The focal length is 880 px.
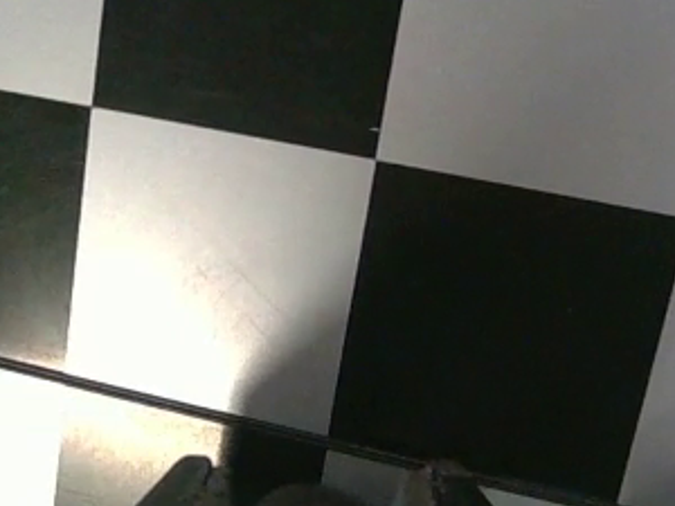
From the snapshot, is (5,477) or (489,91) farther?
(5,477)

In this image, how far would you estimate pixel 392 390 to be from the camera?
9.7 cm

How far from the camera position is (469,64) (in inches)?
3.42

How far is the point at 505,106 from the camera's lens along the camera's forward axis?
87 mm

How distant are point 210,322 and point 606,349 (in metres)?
0.042

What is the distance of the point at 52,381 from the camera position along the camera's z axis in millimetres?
104

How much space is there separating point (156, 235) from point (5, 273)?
2.0 cm

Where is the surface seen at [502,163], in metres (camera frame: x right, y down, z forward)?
(0.017, -0.009, 0.089)

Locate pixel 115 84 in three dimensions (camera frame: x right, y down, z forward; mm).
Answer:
(-24, -18, 94)

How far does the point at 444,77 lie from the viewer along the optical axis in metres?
0.088

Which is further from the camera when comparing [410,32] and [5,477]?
[5,477]

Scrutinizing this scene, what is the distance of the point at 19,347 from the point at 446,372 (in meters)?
0.050

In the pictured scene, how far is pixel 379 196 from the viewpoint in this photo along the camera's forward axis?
0.092 meters

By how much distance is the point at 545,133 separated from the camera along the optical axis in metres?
0.087

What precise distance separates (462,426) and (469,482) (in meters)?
0.011

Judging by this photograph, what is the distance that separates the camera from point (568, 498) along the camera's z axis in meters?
0.096

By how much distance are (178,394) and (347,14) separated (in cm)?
4.6

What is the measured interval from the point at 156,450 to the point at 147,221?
2.7cm

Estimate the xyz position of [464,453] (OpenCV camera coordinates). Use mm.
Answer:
(14, 22, 97)

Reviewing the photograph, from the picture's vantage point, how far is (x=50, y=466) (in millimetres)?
107
